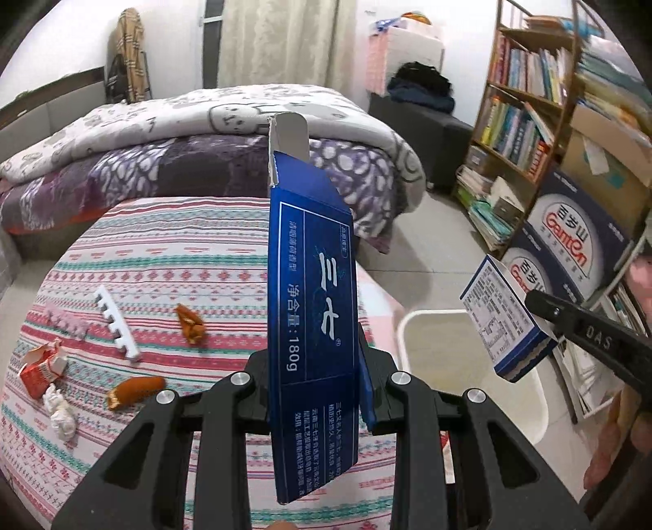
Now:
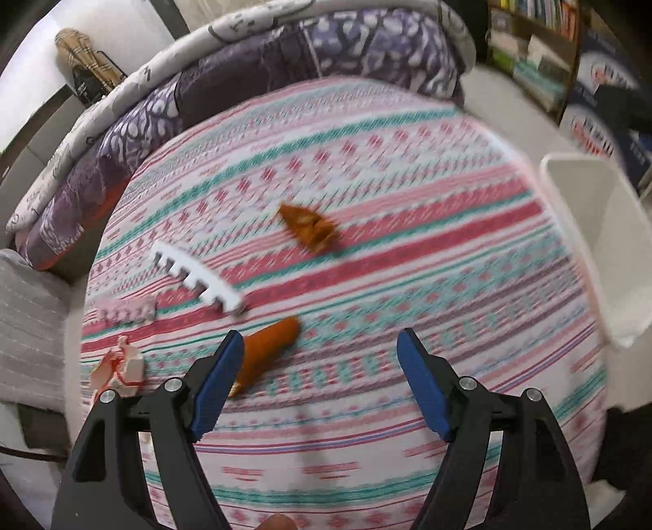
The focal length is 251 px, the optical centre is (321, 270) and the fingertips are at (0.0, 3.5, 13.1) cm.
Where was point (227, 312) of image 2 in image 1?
[127, 357]
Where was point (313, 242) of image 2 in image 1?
[189, 337]
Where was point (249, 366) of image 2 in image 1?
[128, 394]
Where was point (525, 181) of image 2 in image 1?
[366, 336]
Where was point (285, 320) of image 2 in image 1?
[157, 377]
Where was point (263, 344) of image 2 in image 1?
[139, 385]
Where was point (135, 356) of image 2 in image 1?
[62, 356]
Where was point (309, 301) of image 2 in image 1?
[175, 372]
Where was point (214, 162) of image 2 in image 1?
[159, 244]
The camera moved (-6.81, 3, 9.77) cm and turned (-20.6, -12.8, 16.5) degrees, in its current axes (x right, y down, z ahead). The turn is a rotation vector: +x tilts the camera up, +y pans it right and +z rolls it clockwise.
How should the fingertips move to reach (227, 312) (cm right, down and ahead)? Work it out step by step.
Match in image 1: (127, 357)
Lens distortion: too large to triangulate
Depth: about 18.5 cm
Right of the camera: about -7.4 cm
Down from the camera: about 3.3 cm
Offset = (right, down, depth) - fingertips = (-7.4, 3.3, 18.5) - (0.0, 3.5, 13.1) = (-7.4, -0.2, 5.4) cm
Would closing now pinch that exact spot? no
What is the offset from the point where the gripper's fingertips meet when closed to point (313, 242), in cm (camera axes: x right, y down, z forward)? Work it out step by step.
Match in image 1: (189, 337)
Lens distortion: too large to triangulate
Depth: about 18.7 cm
Right of the camera = (x - centre x) * depth / focal length = (313 - 321) * 18.7 / 251 = -0.6 cm
Down from the camera = (y - centre y) * depth / focal length = (242 - 270) * 18.7 / 251 = -2.1 cm
Offset = (right, down, depth) - fingertips = (-0.6, -2.1, 18.7) - (0.0, 3.5, 13.1) = (-0.6, -5.6, 5.6) cm
Would closing now pinch that exact spot? no
